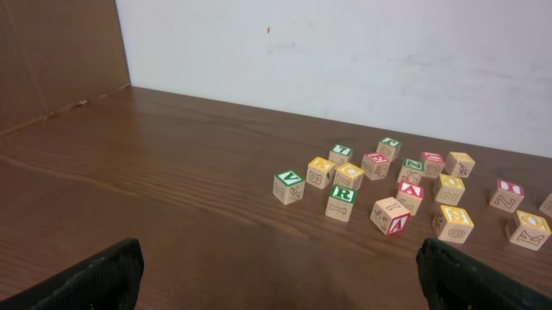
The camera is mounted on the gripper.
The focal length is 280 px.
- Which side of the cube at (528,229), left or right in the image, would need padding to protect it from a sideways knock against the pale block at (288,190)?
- left
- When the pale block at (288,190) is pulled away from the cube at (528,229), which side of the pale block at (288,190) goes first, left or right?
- left
